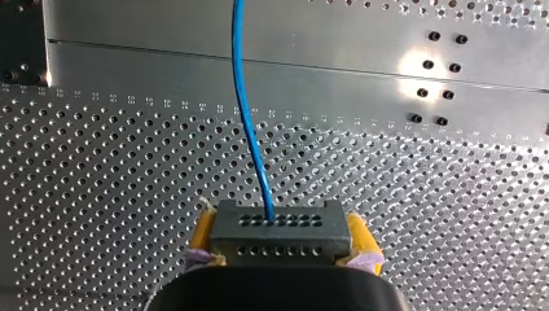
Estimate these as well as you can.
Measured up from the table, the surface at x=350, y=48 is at 0 centimeters.
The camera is 43 centimeters above the table.
